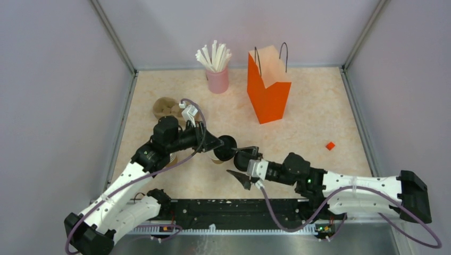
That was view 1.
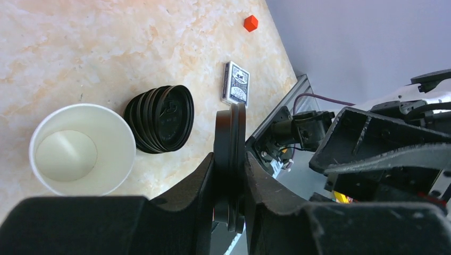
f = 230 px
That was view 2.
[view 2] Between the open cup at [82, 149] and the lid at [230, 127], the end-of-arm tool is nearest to the lid.
